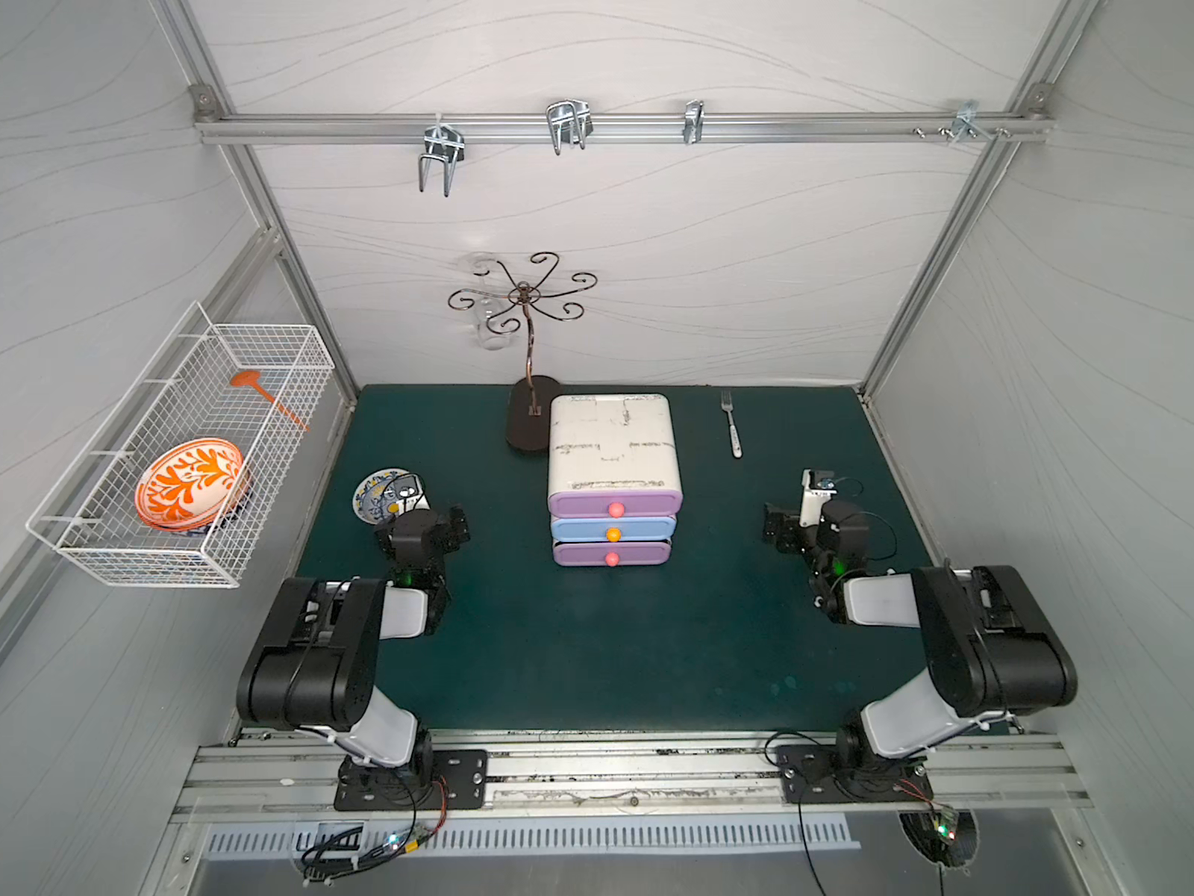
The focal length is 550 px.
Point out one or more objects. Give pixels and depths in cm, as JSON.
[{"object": "blue middle drawer", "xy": [563, 529], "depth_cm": 86.8}, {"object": "orange patterned plate", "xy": [191, 484], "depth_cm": 65.0}, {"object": "single metal hook", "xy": [694, 124], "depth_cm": 80.0}, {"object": "white wire basket", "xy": [183, 478], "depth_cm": 64.8}, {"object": "orange spatula", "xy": [245, 378], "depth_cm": 79.5}, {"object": "silver fork", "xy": [727, 397], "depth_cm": 121.5}]
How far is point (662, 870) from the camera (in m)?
0.692
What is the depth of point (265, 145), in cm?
85.7
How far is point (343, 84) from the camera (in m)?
0.793
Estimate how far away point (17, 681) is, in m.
0.541
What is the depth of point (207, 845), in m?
0.700
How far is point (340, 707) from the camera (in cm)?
44.7
